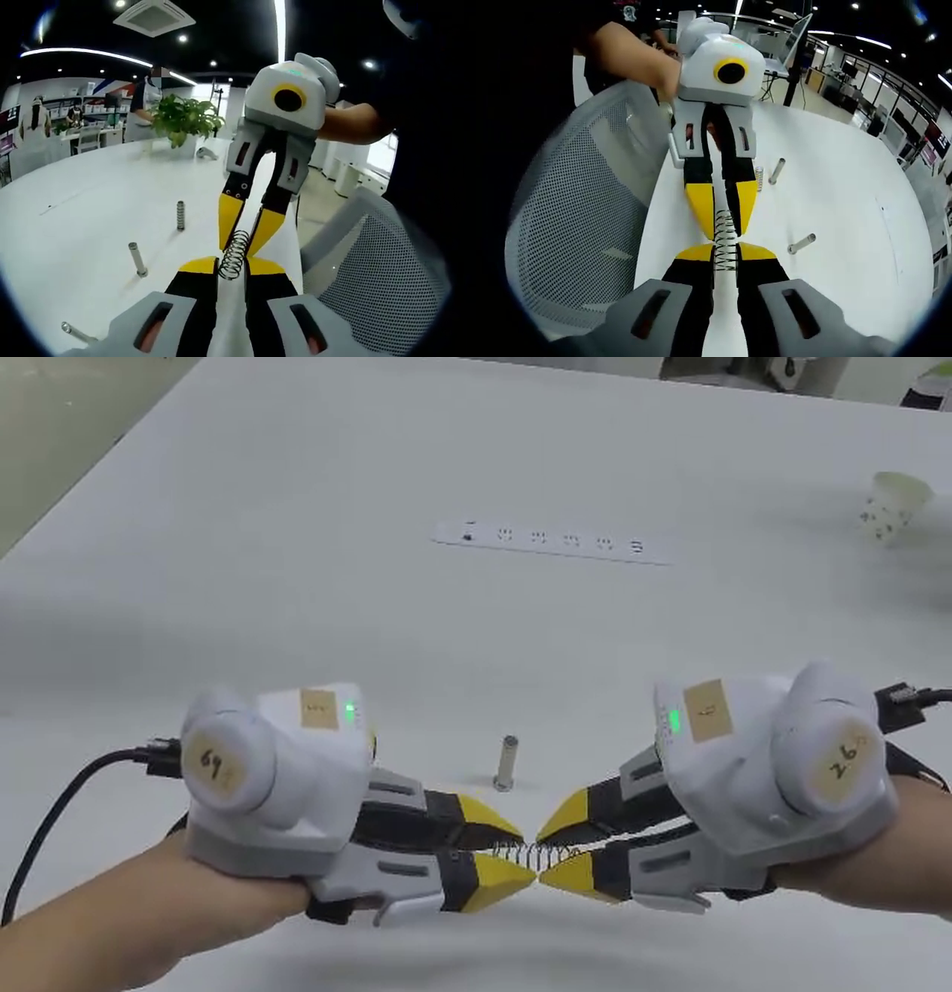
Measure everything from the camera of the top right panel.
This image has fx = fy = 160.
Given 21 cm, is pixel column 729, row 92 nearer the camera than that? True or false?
true
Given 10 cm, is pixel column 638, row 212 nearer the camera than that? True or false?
false
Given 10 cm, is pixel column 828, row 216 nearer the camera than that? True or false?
false
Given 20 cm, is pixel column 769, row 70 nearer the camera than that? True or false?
false
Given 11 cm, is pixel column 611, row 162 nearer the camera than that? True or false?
false
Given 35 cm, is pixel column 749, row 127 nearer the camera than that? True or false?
true
